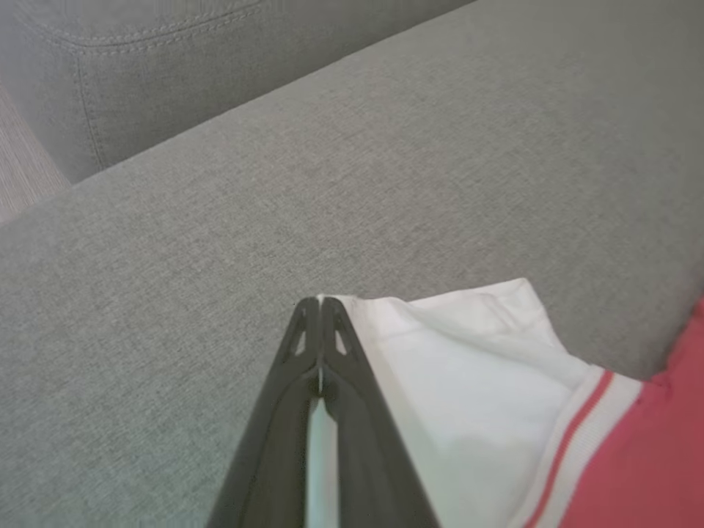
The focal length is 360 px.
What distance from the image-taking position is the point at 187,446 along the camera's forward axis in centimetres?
12.4

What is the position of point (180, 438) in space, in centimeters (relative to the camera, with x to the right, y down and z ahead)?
(-6.4, 6.5, 12.4)

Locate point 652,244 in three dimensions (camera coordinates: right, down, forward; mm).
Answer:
(164, -11, 207)

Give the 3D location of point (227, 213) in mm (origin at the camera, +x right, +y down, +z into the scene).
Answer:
(-59, -24, 167)

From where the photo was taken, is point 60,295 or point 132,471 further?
point 60,295

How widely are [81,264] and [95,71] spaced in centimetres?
17.5

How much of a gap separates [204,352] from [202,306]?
0.019 m

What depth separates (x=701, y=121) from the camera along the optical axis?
0.878 ft

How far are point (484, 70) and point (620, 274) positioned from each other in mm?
149

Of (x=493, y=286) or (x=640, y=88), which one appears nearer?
(x=493, y=286)

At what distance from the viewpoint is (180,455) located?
12.2cm

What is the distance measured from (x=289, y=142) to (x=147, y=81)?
5.83 inches

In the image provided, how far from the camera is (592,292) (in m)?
0.185

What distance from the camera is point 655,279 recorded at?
0.650 ft

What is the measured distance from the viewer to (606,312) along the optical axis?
183mm

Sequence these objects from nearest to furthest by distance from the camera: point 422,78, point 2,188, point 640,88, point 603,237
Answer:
point 603,237
point 422,78
point 640,88
point 2,188

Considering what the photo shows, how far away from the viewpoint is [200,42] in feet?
0.855

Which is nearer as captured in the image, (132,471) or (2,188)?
(132,471)

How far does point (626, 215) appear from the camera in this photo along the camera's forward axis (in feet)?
0.690

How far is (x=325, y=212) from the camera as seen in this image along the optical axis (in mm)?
175

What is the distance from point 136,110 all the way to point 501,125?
256mm

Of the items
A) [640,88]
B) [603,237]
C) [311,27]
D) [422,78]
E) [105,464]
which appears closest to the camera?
[105,464]

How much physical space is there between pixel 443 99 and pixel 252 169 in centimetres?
12.3
